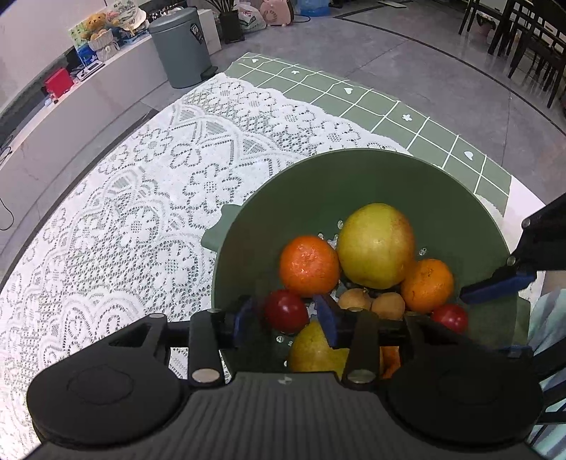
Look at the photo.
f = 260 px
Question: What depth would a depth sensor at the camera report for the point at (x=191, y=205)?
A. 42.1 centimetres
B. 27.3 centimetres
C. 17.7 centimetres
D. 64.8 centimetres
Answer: B. 27.3 centimetres

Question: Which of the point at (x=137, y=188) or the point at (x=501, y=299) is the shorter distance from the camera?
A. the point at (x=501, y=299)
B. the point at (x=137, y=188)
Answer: A. the point at (x=501, y=299)

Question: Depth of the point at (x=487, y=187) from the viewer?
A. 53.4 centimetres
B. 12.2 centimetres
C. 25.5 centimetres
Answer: C. 25.5 centimetres

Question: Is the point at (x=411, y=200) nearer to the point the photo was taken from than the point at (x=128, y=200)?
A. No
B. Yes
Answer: B. Yes

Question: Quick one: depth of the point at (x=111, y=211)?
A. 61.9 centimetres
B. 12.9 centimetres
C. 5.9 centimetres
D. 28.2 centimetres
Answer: D. 28.2 centimetres

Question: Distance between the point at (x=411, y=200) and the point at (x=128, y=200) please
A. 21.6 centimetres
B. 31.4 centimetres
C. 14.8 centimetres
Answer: B. 31.4 centimetres

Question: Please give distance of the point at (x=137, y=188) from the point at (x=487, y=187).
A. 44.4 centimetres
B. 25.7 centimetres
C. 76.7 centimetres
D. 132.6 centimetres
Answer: A. 44.4 centimetres

